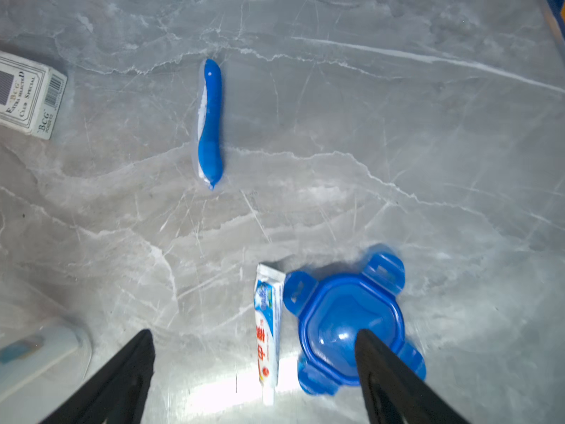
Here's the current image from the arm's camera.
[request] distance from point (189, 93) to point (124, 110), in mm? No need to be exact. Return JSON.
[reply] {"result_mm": 69}
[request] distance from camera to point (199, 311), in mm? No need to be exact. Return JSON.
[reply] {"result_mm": 220}
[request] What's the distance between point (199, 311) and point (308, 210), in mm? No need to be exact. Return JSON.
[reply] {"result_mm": 136}
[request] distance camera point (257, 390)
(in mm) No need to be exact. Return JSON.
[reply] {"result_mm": 222}
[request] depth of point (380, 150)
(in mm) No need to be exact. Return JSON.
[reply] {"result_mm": 221}
